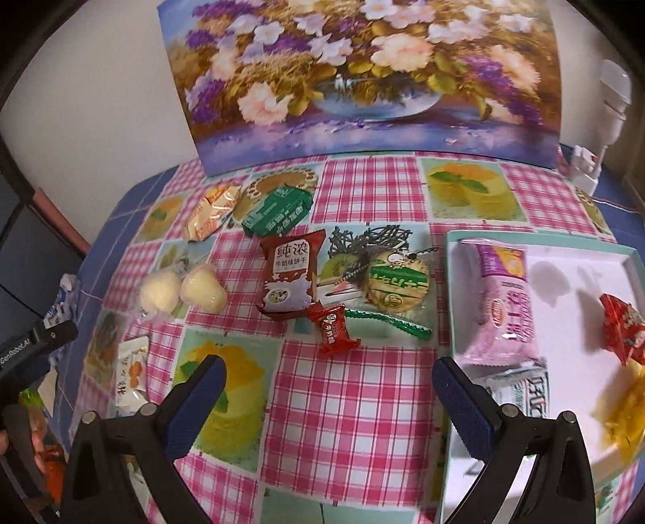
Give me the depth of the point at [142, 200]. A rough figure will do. 46 cm
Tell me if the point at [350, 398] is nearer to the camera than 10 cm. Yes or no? no
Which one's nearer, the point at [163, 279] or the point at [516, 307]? the point at [516, 307]
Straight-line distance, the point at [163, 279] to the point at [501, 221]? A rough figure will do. 37 cm
